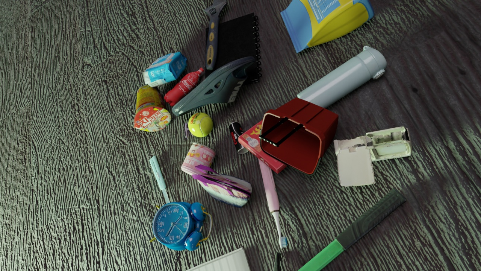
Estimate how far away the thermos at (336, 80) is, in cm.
80.6
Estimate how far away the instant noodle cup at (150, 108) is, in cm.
99.5
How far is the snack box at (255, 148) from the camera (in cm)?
82.2
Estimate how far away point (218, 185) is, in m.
0.74
